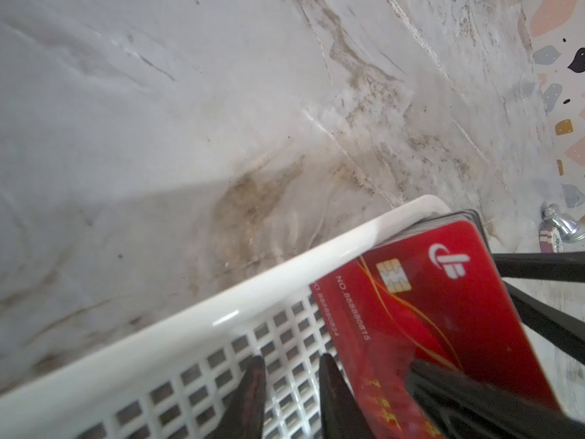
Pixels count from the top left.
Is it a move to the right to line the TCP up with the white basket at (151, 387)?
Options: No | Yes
No
